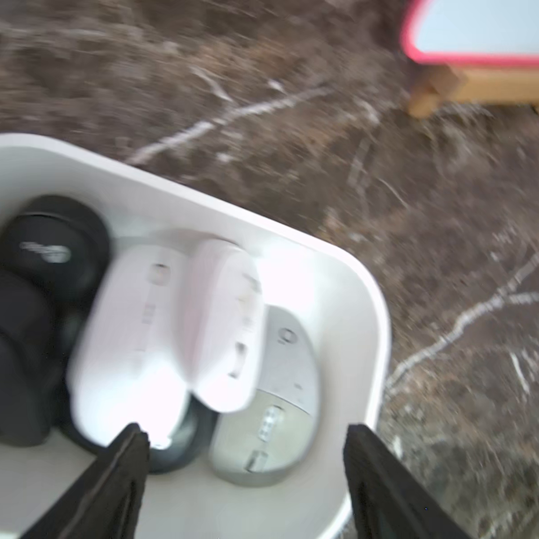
Operator: the white mouse at [222, 330] how wide
No need to be exact. Write numbers in words.
Robot: Forty-eight millimetres.
Operator: What is the true 3D distance from the grey mouse at [263, 436] to the white mouse at [222, 330]? No need to be exact. Write numbers in words.
Robot: Eighty-three millimetres.
Operator: Along the viewing direction, how far away is the grey mouse at [263, 436]? No need to be exact. Write numbers in words.
Robot: One hundred ninety-six millimetres.
